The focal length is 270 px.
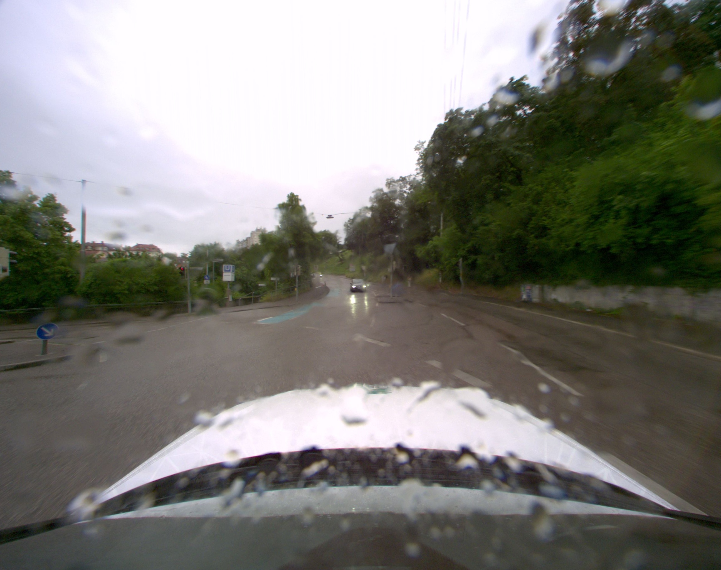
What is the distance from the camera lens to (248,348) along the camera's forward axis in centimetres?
673

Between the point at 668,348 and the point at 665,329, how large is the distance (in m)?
2.20

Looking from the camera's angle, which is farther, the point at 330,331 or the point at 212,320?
the point at 212,320

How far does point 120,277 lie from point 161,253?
3393 mm

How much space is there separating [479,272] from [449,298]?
427 centimetres

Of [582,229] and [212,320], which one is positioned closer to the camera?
[582,229]

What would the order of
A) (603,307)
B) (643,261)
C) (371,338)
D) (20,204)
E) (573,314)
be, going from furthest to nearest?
(20,204) > (603,307) > (573,314) > (643,261) > (371,338)

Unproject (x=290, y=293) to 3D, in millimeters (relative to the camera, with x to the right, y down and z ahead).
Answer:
(-7539, 971, 27183)

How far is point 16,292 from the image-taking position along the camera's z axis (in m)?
17.7

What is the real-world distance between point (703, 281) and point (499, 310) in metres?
6.64

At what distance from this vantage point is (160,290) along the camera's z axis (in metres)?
20.0

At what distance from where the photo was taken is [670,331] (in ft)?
23.9

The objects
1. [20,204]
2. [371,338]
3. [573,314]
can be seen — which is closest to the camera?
[371,338]

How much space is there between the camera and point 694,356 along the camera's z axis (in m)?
5.36

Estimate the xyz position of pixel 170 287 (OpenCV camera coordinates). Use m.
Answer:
(-14.16, 0.33, 19.62)

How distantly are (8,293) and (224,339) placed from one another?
22.3 meters

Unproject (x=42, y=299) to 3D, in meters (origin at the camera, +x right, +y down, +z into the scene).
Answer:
(-22.14, 1.11, 18.47)

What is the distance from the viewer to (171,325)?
12310 mm

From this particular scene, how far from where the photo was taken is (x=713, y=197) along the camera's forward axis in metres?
6.33

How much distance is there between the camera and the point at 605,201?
32.8ft

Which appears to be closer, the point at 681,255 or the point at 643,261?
the point at 681,255

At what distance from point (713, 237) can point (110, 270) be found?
28.2 m

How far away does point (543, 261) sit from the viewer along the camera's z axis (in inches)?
608
